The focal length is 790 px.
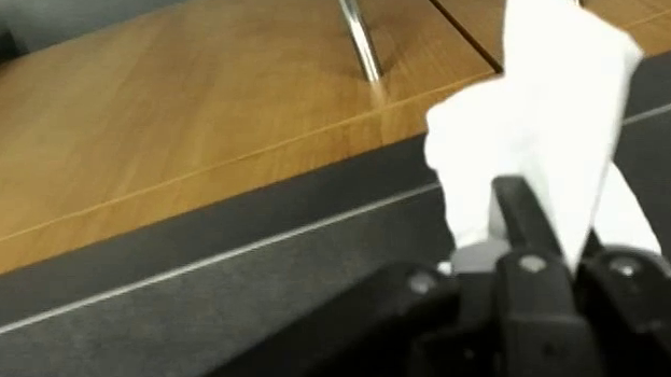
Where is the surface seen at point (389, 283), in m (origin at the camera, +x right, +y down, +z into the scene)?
(0.008, 0.014, 0.119)

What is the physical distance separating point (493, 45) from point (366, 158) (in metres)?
0.178

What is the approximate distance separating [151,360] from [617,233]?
13.0 centimetres

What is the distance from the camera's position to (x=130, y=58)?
69.9 cm

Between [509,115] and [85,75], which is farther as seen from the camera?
[85,75]

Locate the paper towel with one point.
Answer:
(561, 98)

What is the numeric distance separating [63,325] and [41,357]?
1.1 cm

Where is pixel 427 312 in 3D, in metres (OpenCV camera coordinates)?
(0.013, 0.018, 0.114)

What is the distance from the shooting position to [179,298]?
21.5 centimetres

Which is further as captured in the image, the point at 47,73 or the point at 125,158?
the point at 47,73

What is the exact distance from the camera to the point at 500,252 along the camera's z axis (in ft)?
0.475

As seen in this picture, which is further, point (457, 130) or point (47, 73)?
point (47, 73)

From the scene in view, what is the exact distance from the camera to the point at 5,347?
8.59 inches

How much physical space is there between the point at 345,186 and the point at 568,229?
90 mm

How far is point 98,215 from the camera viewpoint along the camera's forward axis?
1.178 ft

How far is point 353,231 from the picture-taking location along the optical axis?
0.209m

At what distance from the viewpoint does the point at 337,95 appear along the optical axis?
40.0cm

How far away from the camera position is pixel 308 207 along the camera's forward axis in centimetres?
21.8
